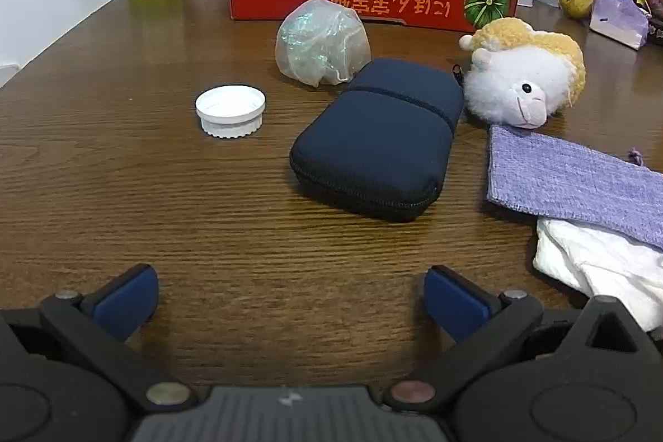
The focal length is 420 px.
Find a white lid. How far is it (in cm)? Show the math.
Position in the image: (230, 112)
Endpoints: (196, 111), (263, 111)
Size in pixels = 263 - 196 = 67 px
Actual size ≈ 3.9 cm
Distance from the camera = focal length * actual size / size in pixels = 420 * 3.9 / 67 = 24.4 cm
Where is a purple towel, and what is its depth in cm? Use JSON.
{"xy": [544, 175], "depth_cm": 20.6}
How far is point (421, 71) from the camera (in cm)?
25.6
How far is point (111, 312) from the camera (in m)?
0.104
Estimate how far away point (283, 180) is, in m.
0.213
